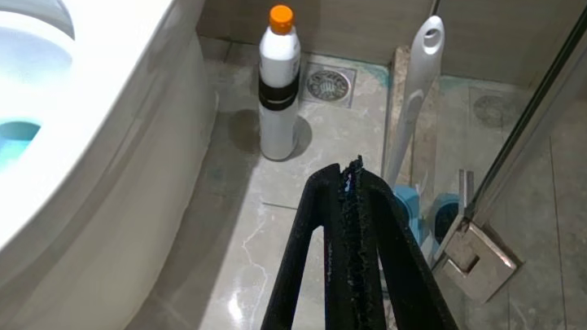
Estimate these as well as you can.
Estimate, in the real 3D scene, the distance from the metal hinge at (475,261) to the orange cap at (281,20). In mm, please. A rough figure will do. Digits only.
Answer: 420
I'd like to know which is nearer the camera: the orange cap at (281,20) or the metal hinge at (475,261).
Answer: metal hinge
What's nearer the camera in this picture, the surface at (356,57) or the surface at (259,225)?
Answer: surface at (259,225)
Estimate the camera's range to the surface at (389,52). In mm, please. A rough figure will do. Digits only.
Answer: 1031
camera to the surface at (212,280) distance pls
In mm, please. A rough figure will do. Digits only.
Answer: 768
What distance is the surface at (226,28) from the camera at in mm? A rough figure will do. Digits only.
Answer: 1045
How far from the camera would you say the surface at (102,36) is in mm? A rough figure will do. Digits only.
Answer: 474
